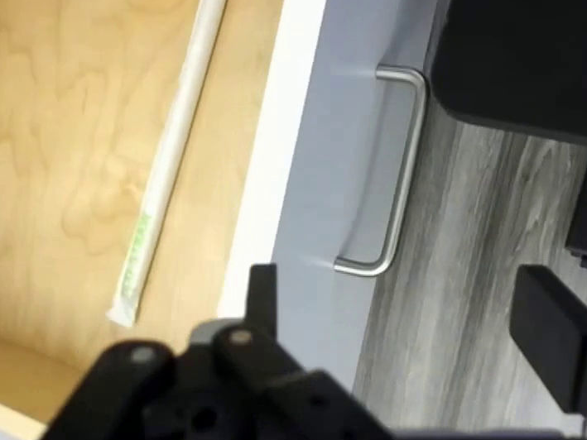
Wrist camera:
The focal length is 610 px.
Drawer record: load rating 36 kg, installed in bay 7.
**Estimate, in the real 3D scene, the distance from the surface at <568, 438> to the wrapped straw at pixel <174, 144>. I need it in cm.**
roughly 32.4 centimeters

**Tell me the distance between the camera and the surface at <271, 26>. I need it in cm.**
37.0 centimeters, roughly.

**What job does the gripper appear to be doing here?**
Possibly picking up or placing an item in a drawer

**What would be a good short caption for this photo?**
A lone wrapped straw lies in an open drawer.

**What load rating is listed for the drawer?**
36 kg

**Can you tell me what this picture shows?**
A wrist or gripper camera looks down into an open wooden drawer holding a long white paper-wrapped item with green print, with a grey drawer front and metal handle beside it.

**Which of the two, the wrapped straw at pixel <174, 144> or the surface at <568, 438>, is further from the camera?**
The more distant is the wrapped straw at pixel <174, 144>.

